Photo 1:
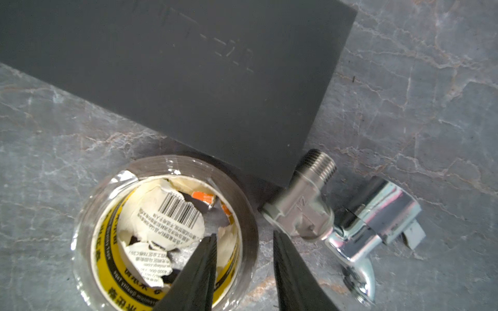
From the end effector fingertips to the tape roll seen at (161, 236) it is 0.054 m.
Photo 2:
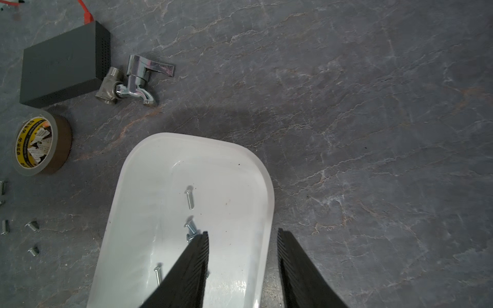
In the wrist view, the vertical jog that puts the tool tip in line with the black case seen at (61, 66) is 0.074 m up.
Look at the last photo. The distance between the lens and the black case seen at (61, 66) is 0.290 m.
